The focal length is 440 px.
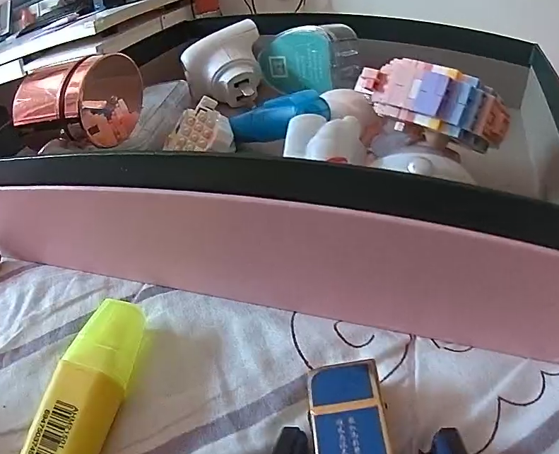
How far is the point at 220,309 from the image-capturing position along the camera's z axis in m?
0.156

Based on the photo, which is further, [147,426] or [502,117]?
[502,117]

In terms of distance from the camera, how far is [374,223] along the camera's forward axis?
0.383ft

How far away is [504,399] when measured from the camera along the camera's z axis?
0.112 meters

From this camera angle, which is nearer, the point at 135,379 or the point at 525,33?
the point at 135,379

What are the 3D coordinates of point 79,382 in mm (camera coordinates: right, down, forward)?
(-64, 44, 120)

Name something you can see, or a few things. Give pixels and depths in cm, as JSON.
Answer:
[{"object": "teal case", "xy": [297, 59], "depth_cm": 27.7}, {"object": "blue tube", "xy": [276, 119], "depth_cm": 17.4}, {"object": "yellow highlighter", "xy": [68, 444], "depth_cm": 10.6}, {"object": "copper cup", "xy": [82, 97], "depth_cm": 17.3}]

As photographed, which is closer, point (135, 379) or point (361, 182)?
point (361, 182)

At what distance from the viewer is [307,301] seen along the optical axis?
145 millimetres

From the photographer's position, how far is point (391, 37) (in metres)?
0.297

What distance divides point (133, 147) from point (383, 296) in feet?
0.461

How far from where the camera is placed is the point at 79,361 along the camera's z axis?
12.6 centimetres

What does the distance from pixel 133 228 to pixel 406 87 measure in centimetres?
10.8

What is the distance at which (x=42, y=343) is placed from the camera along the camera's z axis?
15.3 cm

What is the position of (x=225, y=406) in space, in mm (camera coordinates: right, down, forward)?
(-18, 53, 125)

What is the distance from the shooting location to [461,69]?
0.288 meters

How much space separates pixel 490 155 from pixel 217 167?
16.8 cm

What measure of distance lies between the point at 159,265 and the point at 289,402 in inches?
2.88
